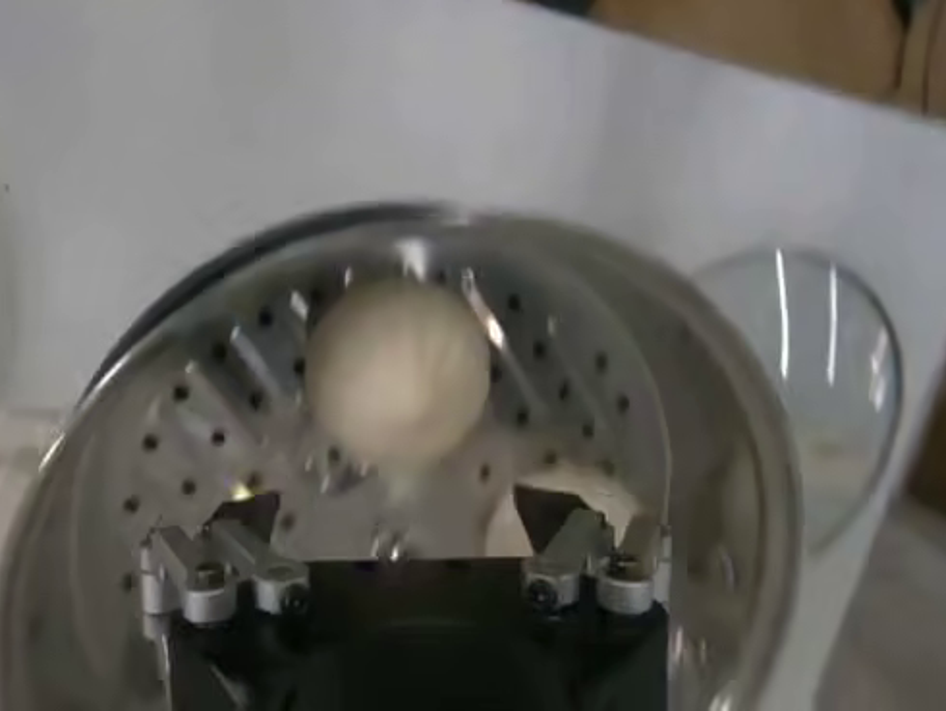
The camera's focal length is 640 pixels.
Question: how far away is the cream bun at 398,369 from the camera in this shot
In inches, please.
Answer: 8.9 inches.

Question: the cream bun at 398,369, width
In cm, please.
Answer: 7.1 centimeters.

